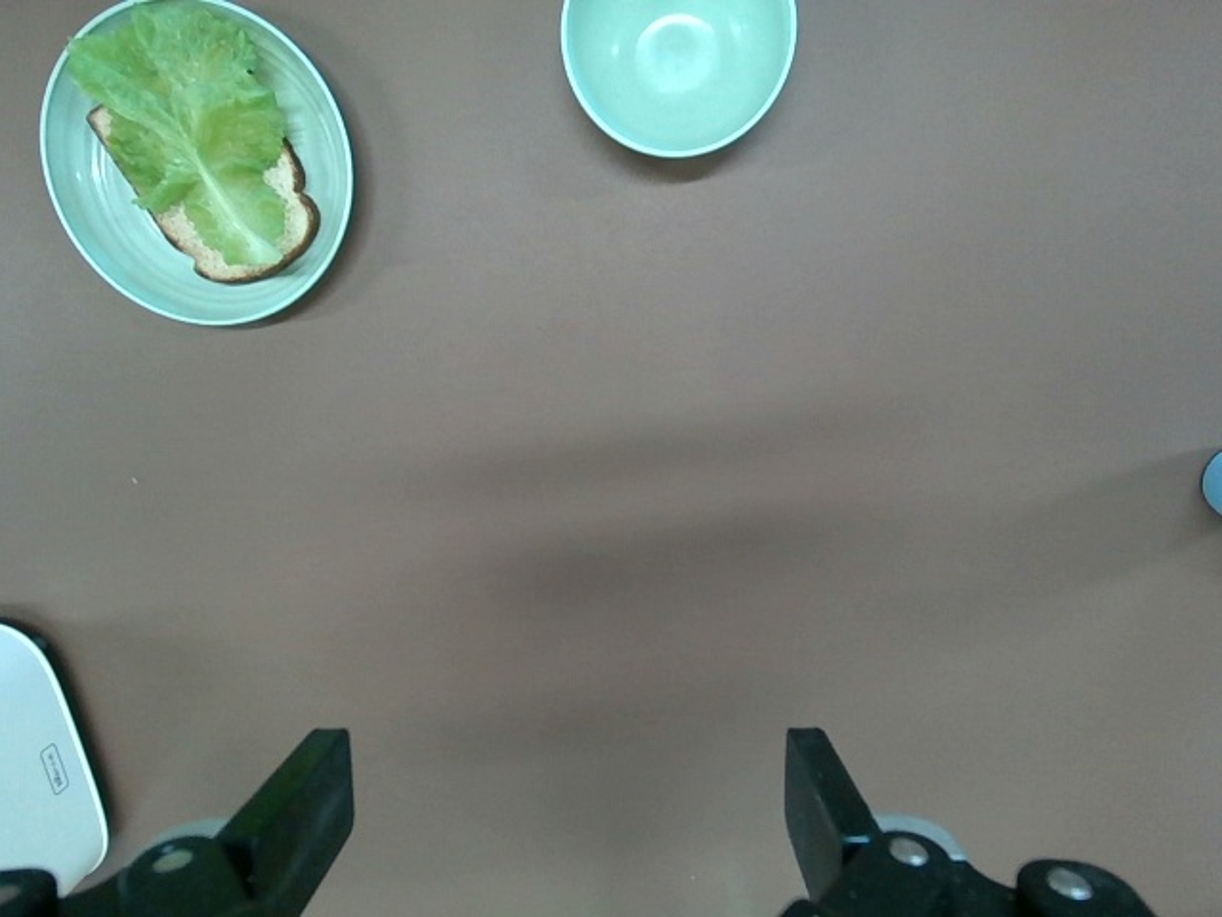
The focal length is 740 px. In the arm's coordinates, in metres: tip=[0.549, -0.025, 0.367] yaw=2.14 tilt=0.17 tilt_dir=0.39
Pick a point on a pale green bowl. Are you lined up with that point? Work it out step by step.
Pale green bowl: pixel (676, 77)
Spot straight below the gripper: (618, 420)
Offset right in the image ≈ 0.041 m
Offset up in the image ≈ 0.221 m
Image right, in the arm's axes = (cos(yaw), sin(yaw)) = (cos(2.14), sin(2.14)) = (-0.539, 0.842)
Image up, in the arm's axes = (-sin(yaw), cos(yaw)) = (-0.842, -0.539)
Move = offset right × image right + offset up × image up = 0.041 × (-0.539, 0.842) + 0.221 × (-0.842, -0.539) = (-0.208, -0.085) m
Goal = tip + move = (0.549, -0.025) + (-0.208, -0.085) = (0.341, -0.110) m
Length of the move = √((-0.208)² + (-0.085)²) = 0.225 m
Lined up (within 0.02 m)? 0.225 ≥ 0.02, so no
